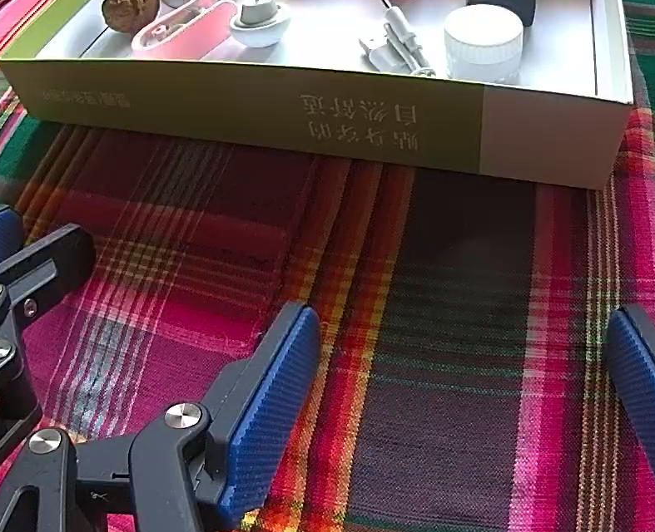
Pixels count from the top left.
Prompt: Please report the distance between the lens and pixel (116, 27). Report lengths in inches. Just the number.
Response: 8.2

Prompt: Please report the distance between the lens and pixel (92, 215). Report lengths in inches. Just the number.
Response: 6.7

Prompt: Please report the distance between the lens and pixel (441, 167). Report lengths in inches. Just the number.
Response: 5.7

